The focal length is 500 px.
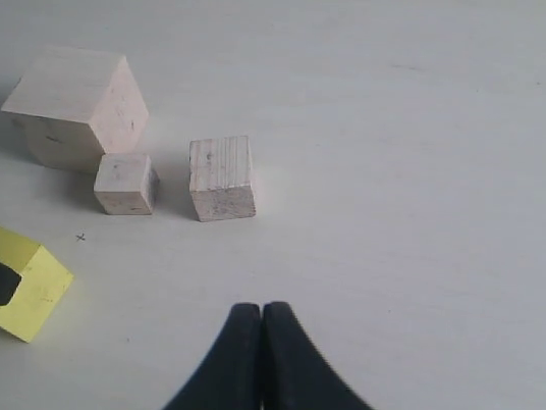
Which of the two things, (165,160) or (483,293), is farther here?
(165,160)

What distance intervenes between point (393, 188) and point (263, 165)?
11.5 cm

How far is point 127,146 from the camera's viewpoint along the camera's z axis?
0.460 metres

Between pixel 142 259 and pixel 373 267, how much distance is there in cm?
18.8

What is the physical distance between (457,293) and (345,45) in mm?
279

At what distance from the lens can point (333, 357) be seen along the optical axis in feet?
1.185

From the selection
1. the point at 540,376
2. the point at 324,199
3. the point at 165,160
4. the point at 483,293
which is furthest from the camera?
the point at 165,160

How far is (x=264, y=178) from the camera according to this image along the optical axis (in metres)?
0.446

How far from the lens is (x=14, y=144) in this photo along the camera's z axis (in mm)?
491

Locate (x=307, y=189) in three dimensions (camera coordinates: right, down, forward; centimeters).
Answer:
(3.0, -1.4, 43.6)

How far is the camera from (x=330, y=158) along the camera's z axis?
0.452 m

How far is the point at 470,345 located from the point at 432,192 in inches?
4.99

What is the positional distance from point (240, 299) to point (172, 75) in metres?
0.259

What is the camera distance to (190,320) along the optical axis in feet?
1.258

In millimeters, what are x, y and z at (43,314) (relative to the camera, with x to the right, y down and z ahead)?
(-179, 85, 389)

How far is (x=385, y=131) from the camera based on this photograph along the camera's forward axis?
462mm

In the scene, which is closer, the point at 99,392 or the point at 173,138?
the point at 99,392

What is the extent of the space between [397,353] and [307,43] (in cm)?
32.7

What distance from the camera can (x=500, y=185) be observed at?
0.423m

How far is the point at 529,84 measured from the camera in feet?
1.566

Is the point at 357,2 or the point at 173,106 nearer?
the point at 173,106

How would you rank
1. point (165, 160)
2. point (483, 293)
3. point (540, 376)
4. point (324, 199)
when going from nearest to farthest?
point (540, 376) < point (483, 293) < point (324, 199) < point (165, 160)

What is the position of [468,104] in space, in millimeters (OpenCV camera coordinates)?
(179, -92, 471)
